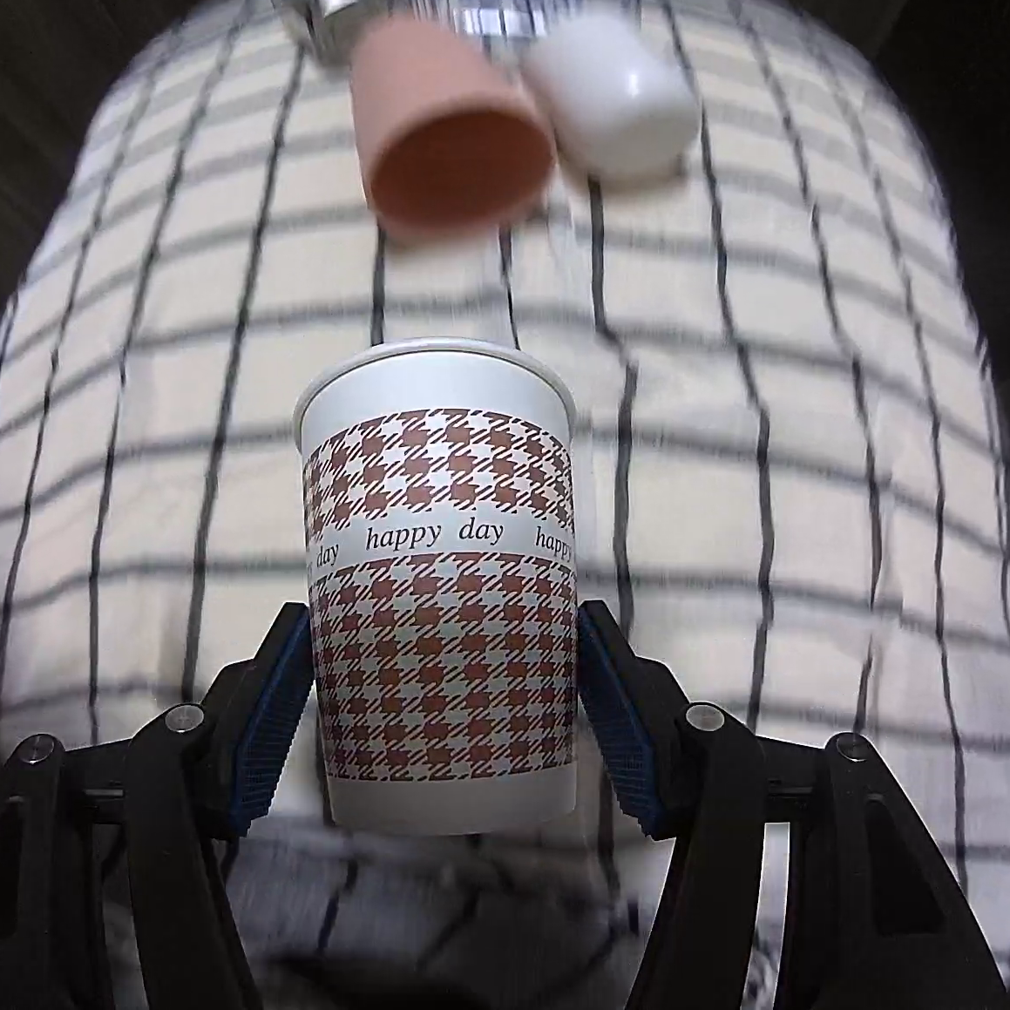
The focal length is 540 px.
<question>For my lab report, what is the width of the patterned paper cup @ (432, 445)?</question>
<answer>5.3 cm</answer>
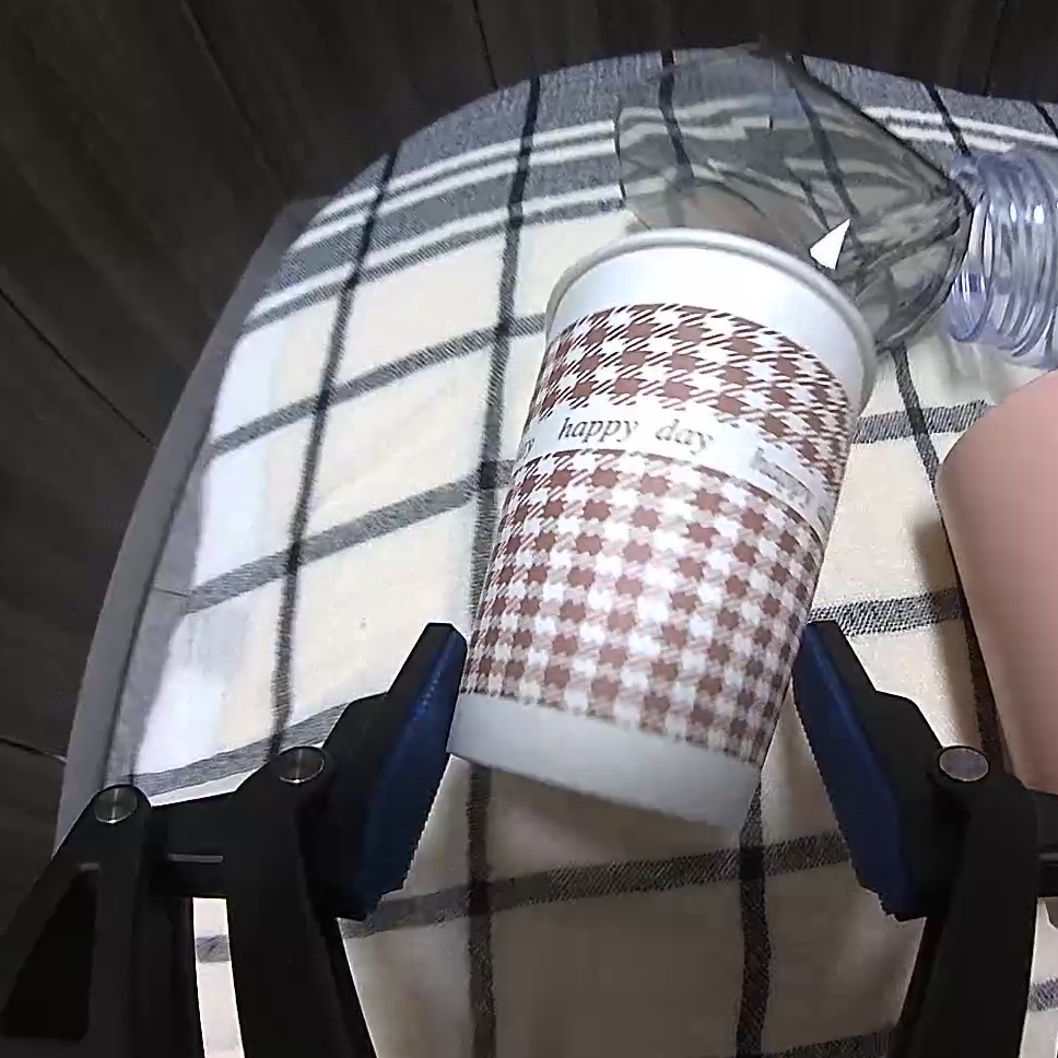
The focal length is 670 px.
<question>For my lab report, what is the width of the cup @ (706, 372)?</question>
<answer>5.2 cm</answer>
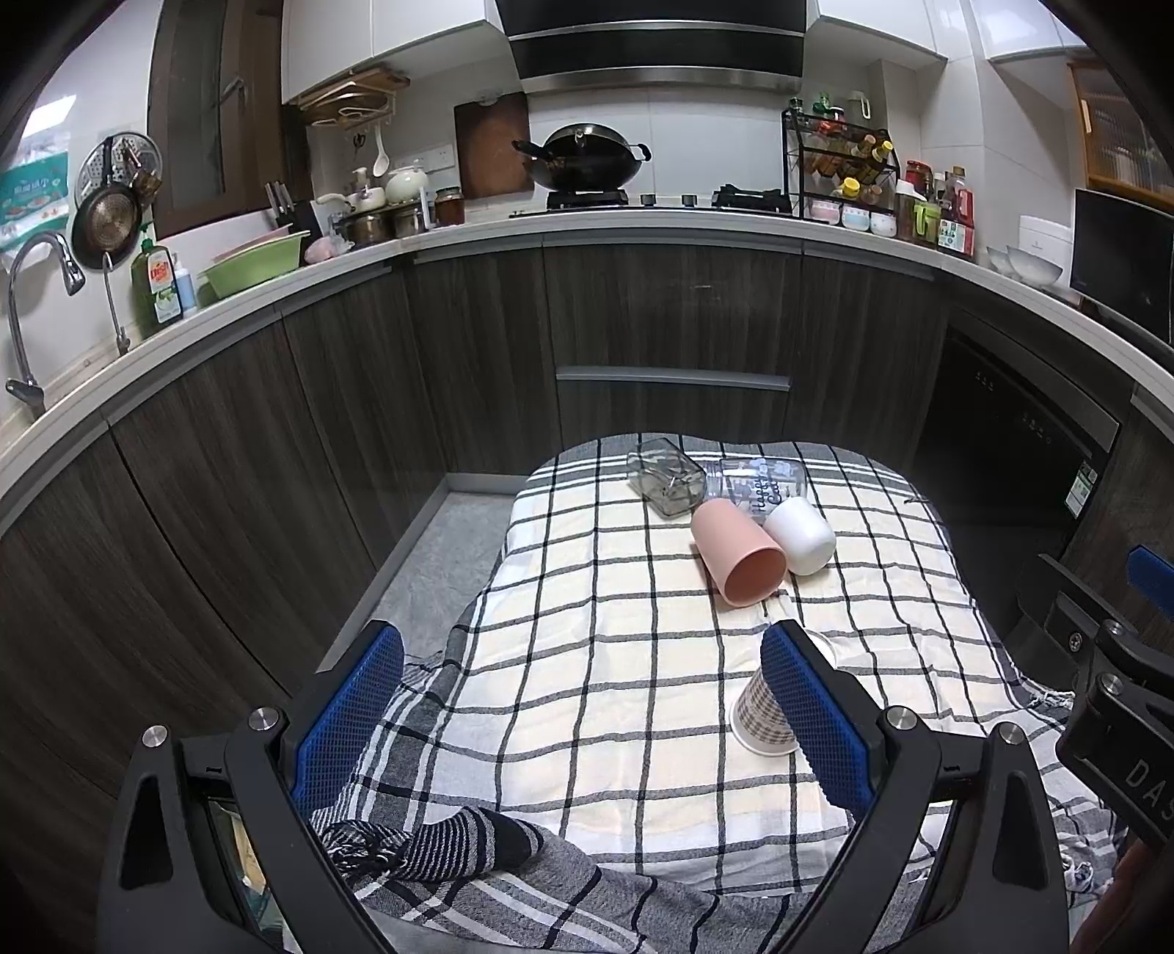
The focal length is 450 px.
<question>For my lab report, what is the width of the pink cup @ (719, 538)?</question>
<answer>6.6 cm</answer>
